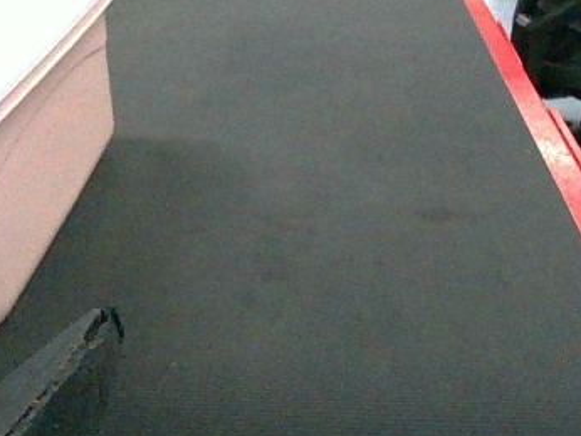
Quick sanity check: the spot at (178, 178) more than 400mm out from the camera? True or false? True.
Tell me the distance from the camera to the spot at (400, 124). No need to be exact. 625mm.
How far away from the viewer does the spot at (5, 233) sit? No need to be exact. 388mm.
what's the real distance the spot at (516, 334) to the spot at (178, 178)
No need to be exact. 291mm.
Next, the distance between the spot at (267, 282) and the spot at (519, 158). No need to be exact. 262mm.
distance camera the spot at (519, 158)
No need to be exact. 568mm.
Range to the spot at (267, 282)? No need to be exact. 444mm.
